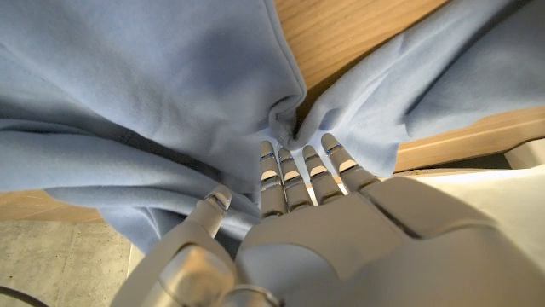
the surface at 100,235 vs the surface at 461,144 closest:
The surface at 461,144
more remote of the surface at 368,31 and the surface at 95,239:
The surface at 95,239
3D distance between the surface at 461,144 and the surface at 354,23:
37.0 centimetres
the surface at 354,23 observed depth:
12.7 centimetres
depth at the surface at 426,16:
12.8 centimetres
